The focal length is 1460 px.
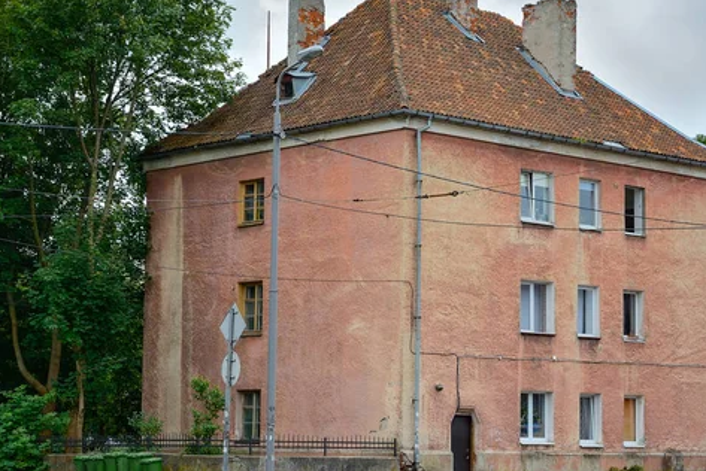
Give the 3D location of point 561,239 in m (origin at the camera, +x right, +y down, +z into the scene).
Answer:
(5.75, 0.10, 40.19)

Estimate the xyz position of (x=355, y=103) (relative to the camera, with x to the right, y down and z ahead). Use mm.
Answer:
(78, -3446, 38132)

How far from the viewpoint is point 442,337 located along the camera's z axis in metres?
36.9

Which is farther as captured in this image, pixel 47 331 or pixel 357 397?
pixel 47 331

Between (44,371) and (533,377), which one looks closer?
(533,377)

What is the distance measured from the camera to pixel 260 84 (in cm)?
4415

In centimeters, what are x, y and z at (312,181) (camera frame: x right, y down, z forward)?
(-107, -145, 3885)

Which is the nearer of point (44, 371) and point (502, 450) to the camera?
point (502, 450)

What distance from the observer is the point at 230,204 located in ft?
136

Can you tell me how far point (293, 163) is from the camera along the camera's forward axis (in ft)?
130

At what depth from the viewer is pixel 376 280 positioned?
3696 cm

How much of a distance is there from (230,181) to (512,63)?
355 inches

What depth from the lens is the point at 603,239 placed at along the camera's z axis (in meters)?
41.3

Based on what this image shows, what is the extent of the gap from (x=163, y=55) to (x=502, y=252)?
38.2 feet

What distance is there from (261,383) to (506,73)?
446 inches

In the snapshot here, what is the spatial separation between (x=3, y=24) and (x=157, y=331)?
1000 centimetres

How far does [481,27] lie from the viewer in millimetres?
43898

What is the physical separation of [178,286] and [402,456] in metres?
10.4

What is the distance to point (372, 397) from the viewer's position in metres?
36.4

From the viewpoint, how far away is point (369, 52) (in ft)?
132

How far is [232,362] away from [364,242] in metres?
12.3
